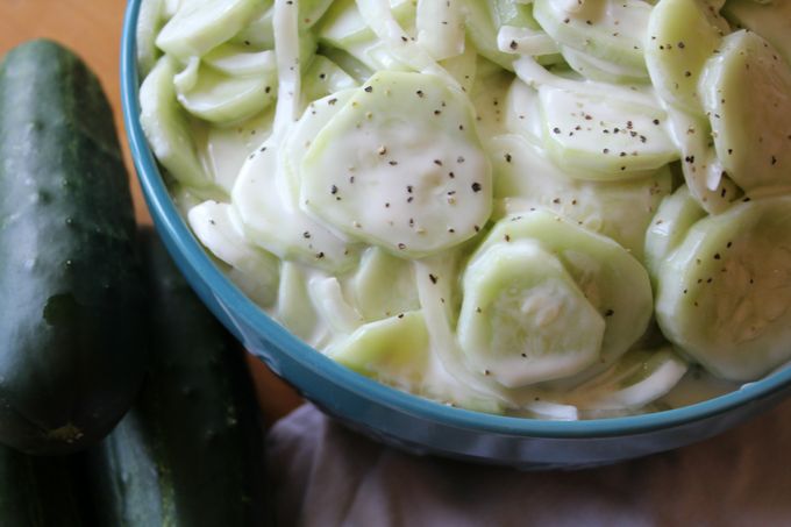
Straight-line distance, the surface at (560,337) to the cucumber slice at (400,168): 0.057 m.
The camera is separated from the cucumber slice at (400,168) by 0.378 m.
The surface at (218,99) sits 0.395 m from the camera.
Along the camera's viewing axis, the surface at (213,273) is 0.384 m out.
Along the camera's viewing axis, the surface at (330,206) is 0.373 m out.
Measured from the camera, the surface at (560,337) is 0.368 m away.
The Euclidean distance from the surface at (213,273) to the surface at (218,99) measures 0.046 m.
